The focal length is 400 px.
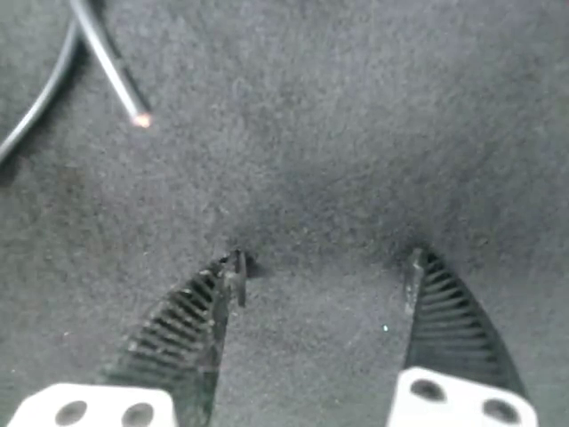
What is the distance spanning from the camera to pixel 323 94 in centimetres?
9.4

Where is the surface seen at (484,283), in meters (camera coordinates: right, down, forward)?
(0.058, 0.022, 0.116)

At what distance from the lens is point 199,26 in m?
0.090

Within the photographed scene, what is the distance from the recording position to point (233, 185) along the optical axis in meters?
0.105

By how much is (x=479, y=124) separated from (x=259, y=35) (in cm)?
5.6

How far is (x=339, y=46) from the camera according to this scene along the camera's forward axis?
90 millimetres

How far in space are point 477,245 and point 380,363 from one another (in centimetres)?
4.9

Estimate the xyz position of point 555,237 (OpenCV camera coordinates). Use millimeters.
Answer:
(74, 8, 109)

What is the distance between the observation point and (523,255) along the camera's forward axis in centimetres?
11.2

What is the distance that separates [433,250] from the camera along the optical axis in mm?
112

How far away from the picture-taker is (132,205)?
0.353 ft

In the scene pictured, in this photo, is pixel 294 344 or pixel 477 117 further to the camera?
pixel 294 344

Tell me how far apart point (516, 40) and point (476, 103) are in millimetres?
15

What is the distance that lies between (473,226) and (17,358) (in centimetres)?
14.7

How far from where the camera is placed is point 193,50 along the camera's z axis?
92 mm

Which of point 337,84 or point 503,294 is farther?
point 503,294

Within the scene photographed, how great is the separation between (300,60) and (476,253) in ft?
0.232

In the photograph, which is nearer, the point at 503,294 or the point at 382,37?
the point at 382,37

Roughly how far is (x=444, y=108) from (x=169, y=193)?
0.233ft

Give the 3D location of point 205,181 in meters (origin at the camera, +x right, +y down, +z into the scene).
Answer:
(-0.019, -0.007, 0.104)

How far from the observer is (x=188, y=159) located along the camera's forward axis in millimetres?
102
